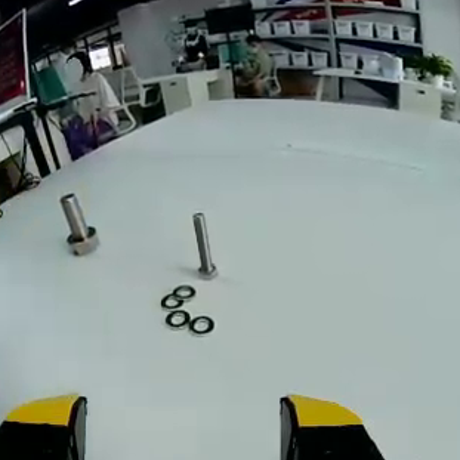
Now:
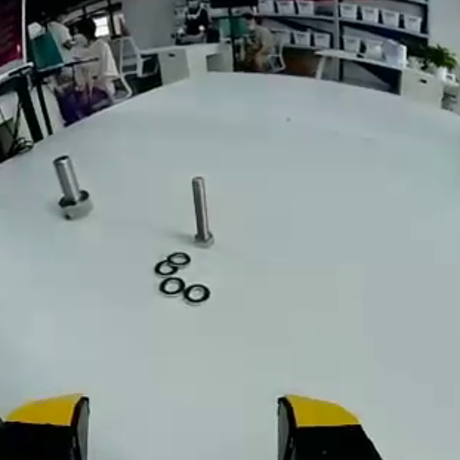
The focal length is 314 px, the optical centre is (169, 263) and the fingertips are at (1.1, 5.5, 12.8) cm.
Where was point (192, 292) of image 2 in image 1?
[197, 324]
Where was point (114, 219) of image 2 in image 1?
[121, 255]
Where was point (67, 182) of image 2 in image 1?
[74, 219]
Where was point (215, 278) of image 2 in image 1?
[219, 309]
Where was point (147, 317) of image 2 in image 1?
[152, 349]
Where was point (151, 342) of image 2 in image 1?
[158, 372]
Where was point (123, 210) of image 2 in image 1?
[129, 246]
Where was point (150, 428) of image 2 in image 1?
[156, 451]
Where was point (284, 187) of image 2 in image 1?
[285, 215]
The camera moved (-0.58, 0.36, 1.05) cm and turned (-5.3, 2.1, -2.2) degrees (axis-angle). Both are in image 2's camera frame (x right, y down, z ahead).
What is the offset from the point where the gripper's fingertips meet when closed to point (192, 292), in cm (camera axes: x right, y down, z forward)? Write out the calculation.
Match in image 1: (197, 324)
Lens distortion: too large to triangulate
Depth ~ 22.8 cm
Right of the camera = (x - centre x) * depth / focal length = (192 - 169) * 22.8 / 314 = 1.7 cm
Down from the camera = (y - centre y) * depth / focal length = (292 - 263) * 22.8 / 314 = 2.1 cm
Offset = (right, down, depth) - fingertips = (1.7, 2.1, 22.8) - (1.1, 5.5, 12.8) = (0.6, -3.4, 10.0) cm
Would closing now pinch that exact spot? no
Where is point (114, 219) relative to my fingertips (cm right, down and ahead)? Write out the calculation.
Match in image 1: (121, 255)
Lens distortion: small
With the camera's turn undone = (121, 255) rotated by (5.3, -2.1, 2.2) degrees = (110, 224)
Parallax in y = 224 - 219 = 5 px, too small to triangulate
Depth ~ 31.8 cm
Right of the camera = (x - centre x) * depth / focal length = (114 - 169) * 31.8 / 314 = -5.6 cm
Down from the camera = (y - centre y) * depth / focal length = (219 - 263) * 31.8 / 314 = -4.5 cm
Offset = (right, down, depth) - fingertips = (-5.6, -4.5, 31.8) - (1.1, 5.5, 12.8) = (-6.7, -10.0, 19.0) cm
Would closing now pinch that exact spot? no
